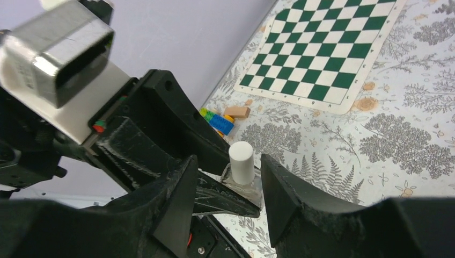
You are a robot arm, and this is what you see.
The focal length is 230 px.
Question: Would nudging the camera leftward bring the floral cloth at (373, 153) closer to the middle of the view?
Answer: No.

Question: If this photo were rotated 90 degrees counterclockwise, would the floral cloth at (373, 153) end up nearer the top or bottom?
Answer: Top.

